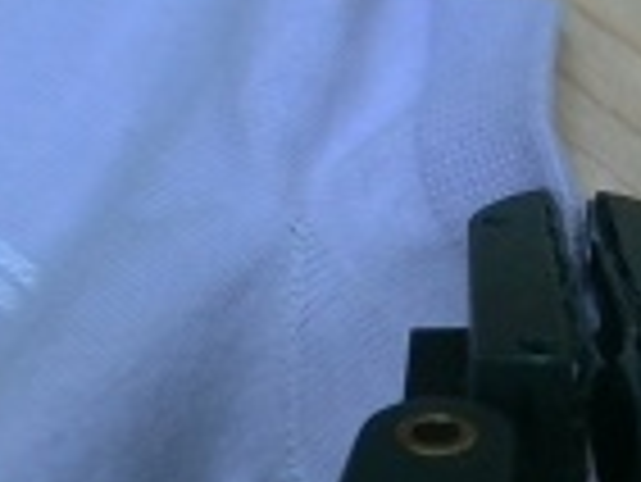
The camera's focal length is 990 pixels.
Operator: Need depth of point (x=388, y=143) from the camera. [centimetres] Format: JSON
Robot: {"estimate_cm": 11}
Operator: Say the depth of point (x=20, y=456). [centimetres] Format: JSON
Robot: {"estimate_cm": 10}
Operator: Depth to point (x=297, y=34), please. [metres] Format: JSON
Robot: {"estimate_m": 0.12}
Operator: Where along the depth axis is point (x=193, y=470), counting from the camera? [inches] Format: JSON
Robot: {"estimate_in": 4}
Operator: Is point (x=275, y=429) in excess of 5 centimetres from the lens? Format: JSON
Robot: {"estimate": true}
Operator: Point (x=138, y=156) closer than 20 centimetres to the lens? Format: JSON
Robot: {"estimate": true}
